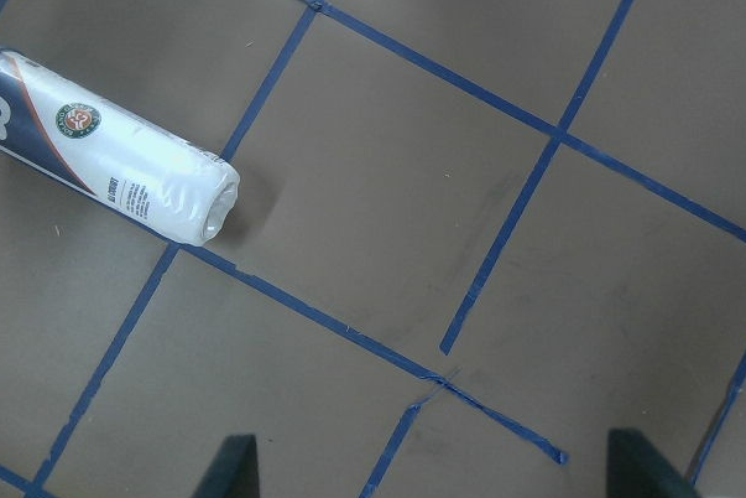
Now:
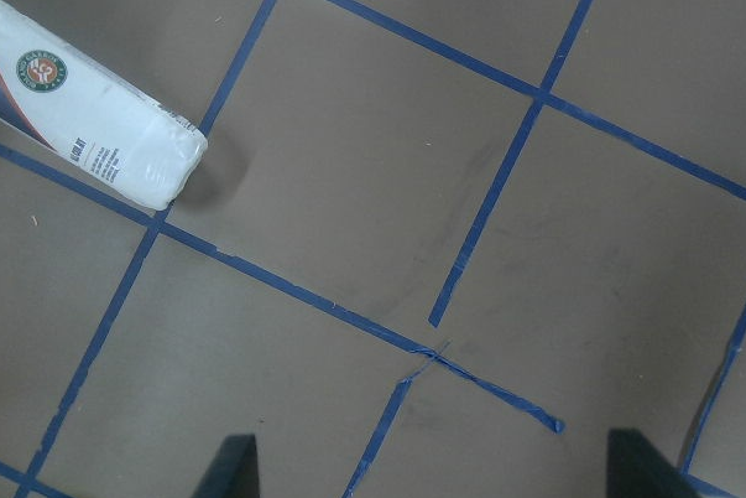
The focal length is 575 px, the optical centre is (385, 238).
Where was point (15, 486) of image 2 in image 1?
[21, 494]
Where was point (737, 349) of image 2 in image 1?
[738, 390]
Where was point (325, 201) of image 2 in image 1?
[345, 226]
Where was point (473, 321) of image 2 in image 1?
[483, 350]
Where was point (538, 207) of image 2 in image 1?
[551, 242]
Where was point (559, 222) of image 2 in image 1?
[571, 257]
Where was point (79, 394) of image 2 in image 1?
[91, 405]
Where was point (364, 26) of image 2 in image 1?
[390, 58]
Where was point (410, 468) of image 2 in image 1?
[414, 494]
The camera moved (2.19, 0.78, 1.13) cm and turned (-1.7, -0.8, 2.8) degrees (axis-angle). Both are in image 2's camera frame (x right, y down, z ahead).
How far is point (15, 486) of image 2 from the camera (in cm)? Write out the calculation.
Match in image 1: (21, 494)
Lens distortion: small
Without the rotation = (21, 494) rotated by (1.7, 0.8, -2.8) degrees = (49, 489)
Disparity in x = 49 - 15 = 34 px
Pixels from centre = 49 - 385 = -336 px
Depth = (focal length * move right - pixels from centre * move ahead) / disparity = (575 * 2.19 - (-336) * 1.13) / 34 = (1259.25 - (-379.68)) / 34 = 1638.93 / 34 = 48.2 cm
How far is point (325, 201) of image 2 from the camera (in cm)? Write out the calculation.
Match in image 1: (345, 226)
Lens distortion: small
Without the rotation = (345, 226) rotated by (1.7, 0.8, -2.8) degrees = (352, 211)
Disparity in x = 352 - 325 = 27 px
Pixels from centre = 352 - 385 = -33 px
Depth = (focal length * move right - pixels from centre * move ahead) / disparity = (575 * 2.19 - (-33) * 1.13) / 27 = (1259.25 - (-37.29)) / 27 = 1296.54 / 27 = 48.0 cm
